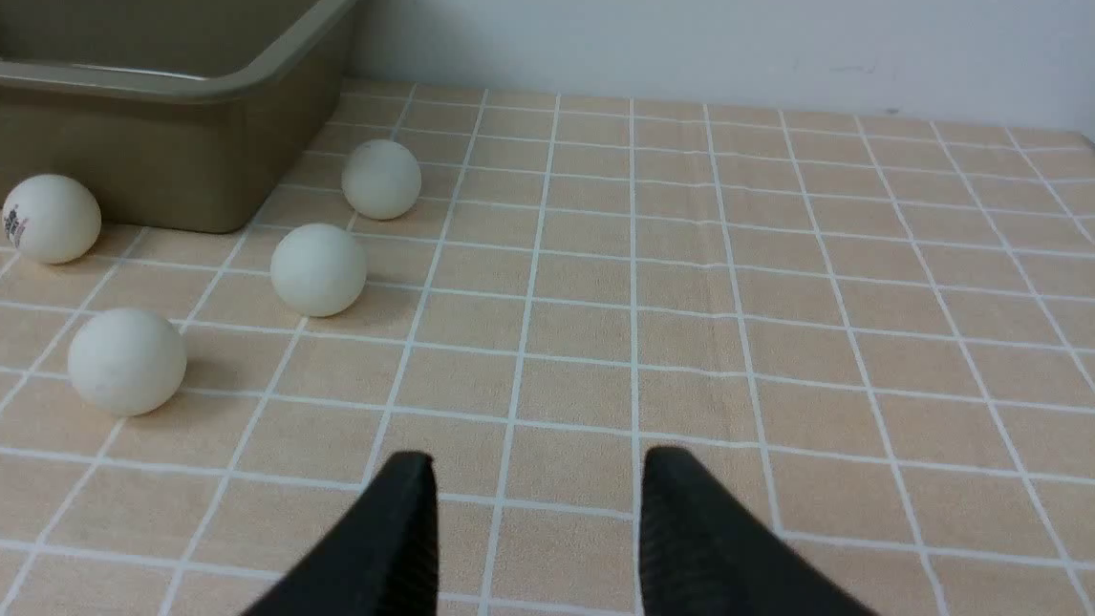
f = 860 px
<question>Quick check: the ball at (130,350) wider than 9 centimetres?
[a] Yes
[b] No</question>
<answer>[b]</answer>
